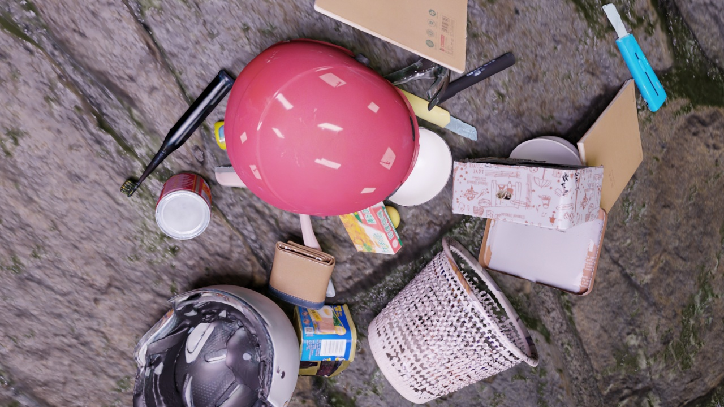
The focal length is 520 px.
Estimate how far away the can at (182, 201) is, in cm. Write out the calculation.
Opposite edges: (182, 172), (182, 239)
Real size across the view ≈ 8.9 cm
Apparent size = 239 - 172 = 67 px
Distance = focal length * real size / apparent size = 520 * 8.9 / 67 = 69.1 cm
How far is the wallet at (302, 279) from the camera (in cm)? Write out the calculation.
Opposite edges: (271, 267), (329, 283)
Real size across the view ≈ 8.7 cm
Apparent size = sqrt((329 - 271)^2 + (283 - 267)^2) = 60 px
Distance = focal length * real size / apparent size = 520 * 8.7 / 60 = 75.4 cm
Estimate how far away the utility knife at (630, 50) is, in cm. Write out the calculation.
Opposite edges: (607, 4), (660, 107)
Real size across the view ≈ 18.3 cm
Apparent size = sqrt((660 - 607)^2 + (107 - 4)^2) = 116 px
Distance = focal length * real size / apparent size = 520 * 18.3 / 116 = 82.0 cm
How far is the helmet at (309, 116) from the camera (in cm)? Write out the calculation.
Opposite edges: (223, 131), (419, 131)
Real size across the view ≈ 22.3 cm
Apparent size = 419 - 223 = 196 px
Distance = focal length * real size / apparent size = 520 * 22.3 / 196 = 59.2 cm
